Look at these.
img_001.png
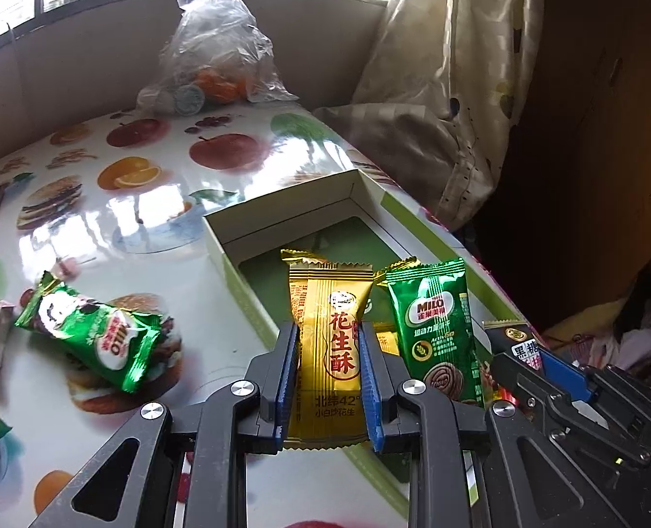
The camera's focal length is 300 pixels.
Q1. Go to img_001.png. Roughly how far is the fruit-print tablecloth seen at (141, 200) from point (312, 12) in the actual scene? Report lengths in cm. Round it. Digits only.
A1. 51

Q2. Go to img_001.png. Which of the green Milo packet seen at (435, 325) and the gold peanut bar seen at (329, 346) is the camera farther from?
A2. green Milo packet

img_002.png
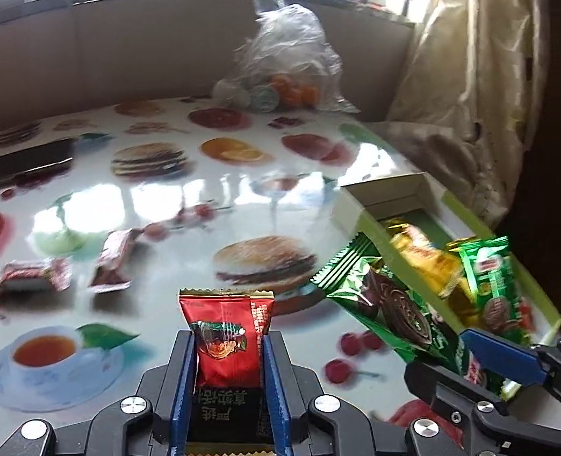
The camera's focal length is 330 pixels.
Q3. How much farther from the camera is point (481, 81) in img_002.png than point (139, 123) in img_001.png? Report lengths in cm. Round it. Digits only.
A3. 24

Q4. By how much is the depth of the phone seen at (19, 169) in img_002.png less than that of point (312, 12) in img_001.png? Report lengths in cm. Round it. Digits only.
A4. 13

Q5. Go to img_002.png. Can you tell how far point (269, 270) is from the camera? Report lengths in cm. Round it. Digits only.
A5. 27

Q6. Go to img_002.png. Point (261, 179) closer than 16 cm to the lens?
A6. no

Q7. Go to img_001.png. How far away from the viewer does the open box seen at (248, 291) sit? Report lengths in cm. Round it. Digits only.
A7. 16

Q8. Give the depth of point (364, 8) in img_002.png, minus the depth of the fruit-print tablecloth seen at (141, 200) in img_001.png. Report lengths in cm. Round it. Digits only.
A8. 38

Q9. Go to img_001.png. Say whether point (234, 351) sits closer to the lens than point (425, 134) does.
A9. yes

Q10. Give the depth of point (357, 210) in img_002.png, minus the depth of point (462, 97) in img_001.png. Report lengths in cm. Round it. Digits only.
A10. -16

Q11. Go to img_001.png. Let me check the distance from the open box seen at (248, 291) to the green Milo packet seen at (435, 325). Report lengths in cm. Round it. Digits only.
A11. 11

